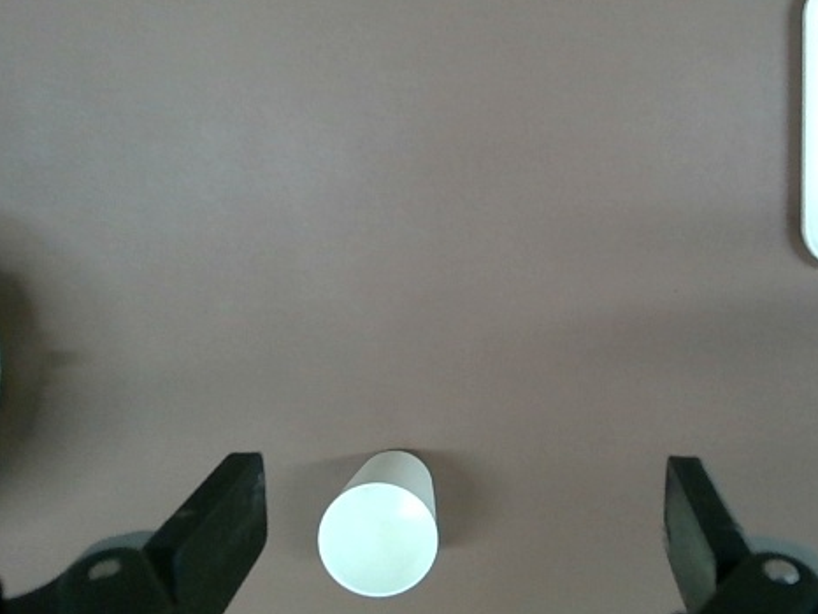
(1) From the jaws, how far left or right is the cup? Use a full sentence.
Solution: The side offset from the fingertips to the cup works out to 7.2 centimetres to the left.
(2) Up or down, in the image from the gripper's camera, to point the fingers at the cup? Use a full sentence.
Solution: To be aimed dead at the cup, I should move in my camera view down.
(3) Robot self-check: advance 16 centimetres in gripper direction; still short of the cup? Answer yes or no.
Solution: Yes.
